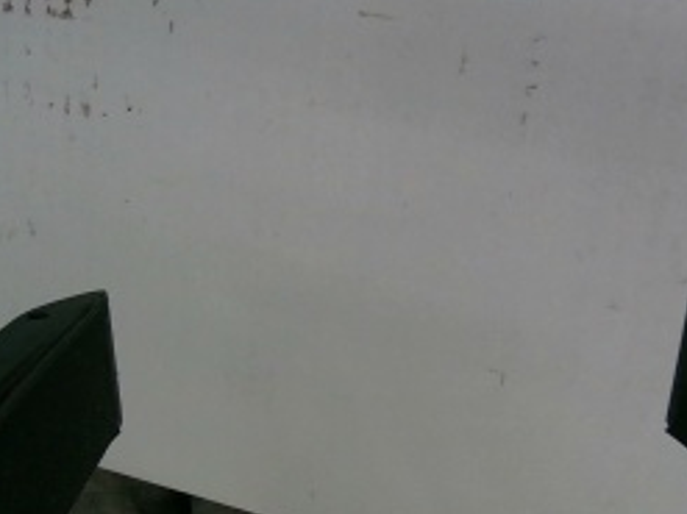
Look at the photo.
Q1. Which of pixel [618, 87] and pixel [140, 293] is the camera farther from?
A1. pixel [140, 293]

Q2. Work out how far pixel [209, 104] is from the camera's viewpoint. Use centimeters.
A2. 26.6 centimeters

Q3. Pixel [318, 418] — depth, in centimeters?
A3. 28.0 centimeters

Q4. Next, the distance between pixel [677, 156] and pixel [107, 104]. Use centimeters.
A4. 24.0 centimeters

